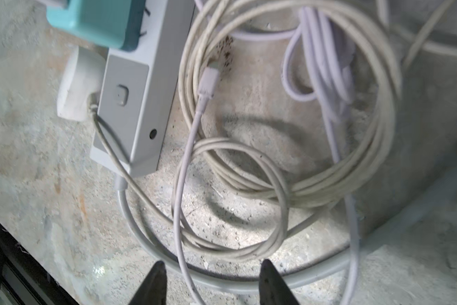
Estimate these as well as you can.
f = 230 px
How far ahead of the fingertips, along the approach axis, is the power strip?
It's 9.3 cm.
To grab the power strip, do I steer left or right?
Easy: left.
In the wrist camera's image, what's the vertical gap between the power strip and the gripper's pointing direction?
Shift 5.6 cm up to line up.
